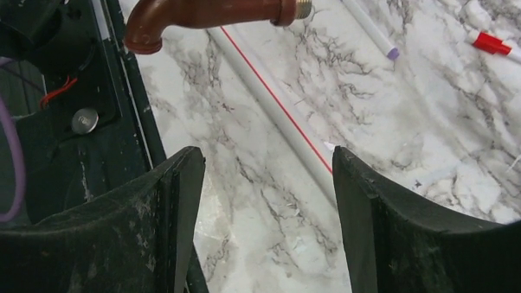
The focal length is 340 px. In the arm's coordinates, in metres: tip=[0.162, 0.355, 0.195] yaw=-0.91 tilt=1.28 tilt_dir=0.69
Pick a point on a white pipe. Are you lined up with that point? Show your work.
White pipe: pixel (310, 149)
Spot straight below the gripper: (291, 210)
Gap right in the image ≈ 0.019 m
Gap up in the image ≈ 0.049 m
Image right, in the arm's axes = (cos(yaw), sin(yaw)) = (cos(-0.91), sin(-0.91)) = (0.614, -0.790)
Image up, in the arm's axes = (-sin(yaw), cos(yaw)) = (0.790, 0.614)
Move = gap right × image right + gap up × image up = 0.019 × (0.614, -0.790) + 0.049 × (0.790, 0.614) = (0.050, 0.015) m
Goal = tip + move = (0.162, 0.355) + (0.050, 0.015) = (0.212, 0.370) m
Length of the move = √(0.050² + 0.015²) = 0.052 m
Lined up (within 0.02 m)? 0.052 ≥ 0.02, so no
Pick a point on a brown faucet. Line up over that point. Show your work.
Brown faucet: pixel (174, 3)
Spot straight below the gripper: (291, 210)
Gap right in the image ≈ -0.046 m
Gap up in the image ≈ 0.076 m
Image right, in the arm's axes = (cos(yaw), sin(yaw)) = (cos(-0.91), sin(-0.91)) = (0.614, -0.790)
Image up, in the arm's axes = (-sin(yaw), cos(yaw)) = (0.790, 0.614)
Move = gap right × image right + gap up × image up = -0.046 × (0.614, -0.790) + 0.076 × (0.790, 0.614) = (0.032, 0.083) m
Goal = tip + move = (0.162, 0.355) + (0.032, 0.083) = (0.194, 0.438) m
Length of the move = √(0.032² + 0.083²) = 0.089 m
Lined up before moving (within 0.02 m)? 0.089 ≥ 0.02, so no
